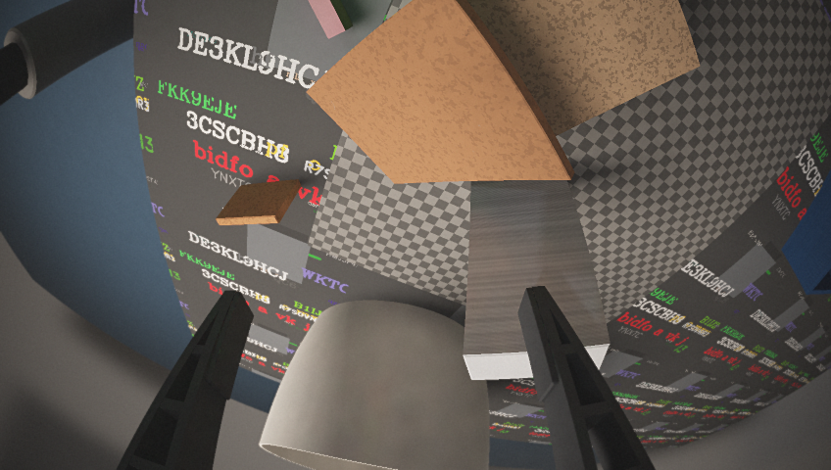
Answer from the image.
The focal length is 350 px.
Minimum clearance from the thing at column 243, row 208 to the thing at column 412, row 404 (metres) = 0.140
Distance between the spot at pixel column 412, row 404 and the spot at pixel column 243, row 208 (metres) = 0.209
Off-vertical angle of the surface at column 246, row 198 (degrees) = 0
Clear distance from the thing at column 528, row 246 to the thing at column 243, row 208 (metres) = 0.132
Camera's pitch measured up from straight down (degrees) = 45
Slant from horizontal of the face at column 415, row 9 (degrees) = 36
